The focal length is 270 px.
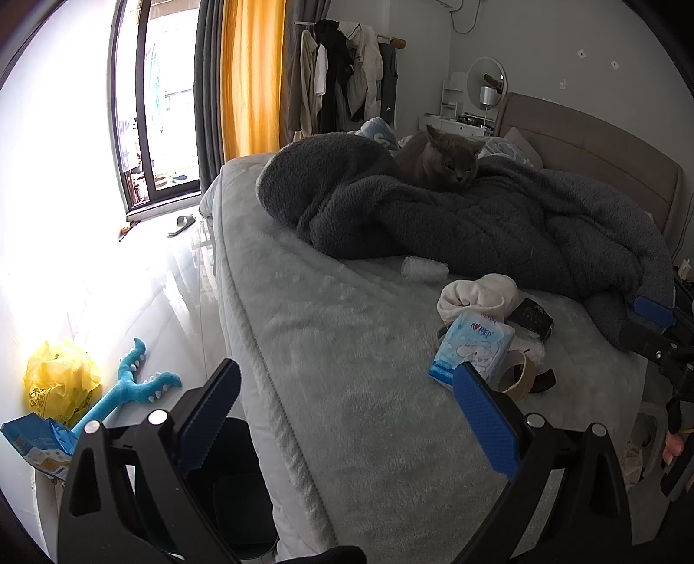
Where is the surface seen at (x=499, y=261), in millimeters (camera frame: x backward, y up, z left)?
(-350, 40, -230)

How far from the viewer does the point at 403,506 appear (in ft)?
0.439

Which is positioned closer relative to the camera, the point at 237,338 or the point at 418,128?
the point at 237,338

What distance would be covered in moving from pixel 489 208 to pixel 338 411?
40.6 centimetres

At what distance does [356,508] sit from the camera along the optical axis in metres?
0.136

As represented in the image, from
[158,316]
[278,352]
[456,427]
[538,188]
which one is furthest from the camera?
[158,316]

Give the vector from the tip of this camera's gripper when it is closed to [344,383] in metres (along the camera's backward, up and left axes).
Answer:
(-0.088, -0.047, 0.001)

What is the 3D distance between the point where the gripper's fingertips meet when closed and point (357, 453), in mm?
94

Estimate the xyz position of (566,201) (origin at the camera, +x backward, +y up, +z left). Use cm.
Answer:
(-34.9, 16.0, -41.1)

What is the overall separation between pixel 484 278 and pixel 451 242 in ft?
0.243

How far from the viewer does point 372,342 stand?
255mm

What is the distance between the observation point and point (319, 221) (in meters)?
0.361

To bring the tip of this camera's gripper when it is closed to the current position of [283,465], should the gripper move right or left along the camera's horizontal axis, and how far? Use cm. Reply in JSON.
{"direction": "left", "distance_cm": 4.8}

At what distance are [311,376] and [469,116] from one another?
250.2 centimetres

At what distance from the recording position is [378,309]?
0.299 m

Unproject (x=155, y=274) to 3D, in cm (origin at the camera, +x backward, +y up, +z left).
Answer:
(-106.2, 6.6, 92.8)

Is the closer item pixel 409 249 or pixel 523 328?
pixel 523 328

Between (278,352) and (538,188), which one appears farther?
(538,188)

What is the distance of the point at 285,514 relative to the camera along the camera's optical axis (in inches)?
5.59

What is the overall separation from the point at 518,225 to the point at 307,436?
16.64 inches

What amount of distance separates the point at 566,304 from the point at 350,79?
6.267 ft

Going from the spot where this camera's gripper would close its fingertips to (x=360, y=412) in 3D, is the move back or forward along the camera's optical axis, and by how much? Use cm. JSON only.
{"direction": "forward", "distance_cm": 6.4}

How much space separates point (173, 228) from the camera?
1.430 m

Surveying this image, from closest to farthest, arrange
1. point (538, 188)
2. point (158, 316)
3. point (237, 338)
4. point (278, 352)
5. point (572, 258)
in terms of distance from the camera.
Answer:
point (278, 352) → point (237, 338) → point (572, 258) → point (538, 188) → point (158, 316)

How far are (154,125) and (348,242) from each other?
217.9 cm

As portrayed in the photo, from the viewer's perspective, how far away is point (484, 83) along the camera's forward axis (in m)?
1.714

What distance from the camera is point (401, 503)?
0.136m
